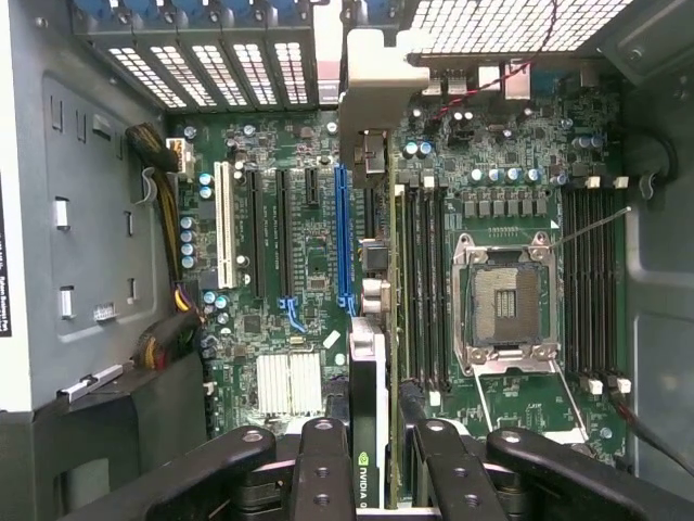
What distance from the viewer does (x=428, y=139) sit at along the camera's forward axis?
1.003 ft

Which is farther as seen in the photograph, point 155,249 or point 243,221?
point 243,221

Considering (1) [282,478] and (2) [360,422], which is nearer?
(1) [282,478]

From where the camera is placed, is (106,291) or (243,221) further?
(243,221)

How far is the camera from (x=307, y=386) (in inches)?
11.87

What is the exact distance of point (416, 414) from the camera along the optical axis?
4.86 inches

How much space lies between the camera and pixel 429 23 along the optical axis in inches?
9.17

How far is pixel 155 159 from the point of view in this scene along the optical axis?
23.7cm

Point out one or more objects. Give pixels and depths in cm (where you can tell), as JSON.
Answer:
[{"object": "bare CPU socket", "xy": [504, 305], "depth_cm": 30.8}, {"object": "pale metal bracket", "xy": [374, 71]}, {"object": "gpu", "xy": [368, 375], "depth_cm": 13.2}, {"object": "motherboard", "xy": [309, 262], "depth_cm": 30.4}]

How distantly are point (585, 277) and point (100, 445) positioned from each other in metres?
0.31

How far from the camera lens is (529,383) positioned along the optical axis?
0.31 m

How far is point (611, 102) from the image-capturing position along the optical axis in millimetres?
310

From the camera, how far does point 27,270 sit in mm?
160

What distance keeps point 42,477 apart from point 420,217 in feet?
0.81

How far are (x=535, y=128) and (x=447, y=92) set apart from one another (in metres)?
0.07

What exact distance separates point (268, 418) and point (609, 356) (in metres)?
0.25

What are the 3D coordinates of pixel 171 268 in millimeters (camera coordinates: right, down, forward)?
(-120, 2, 294)

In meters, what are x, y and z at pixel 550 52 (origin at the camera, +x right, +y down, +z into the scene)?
(0.132, -0.137, 0.272)
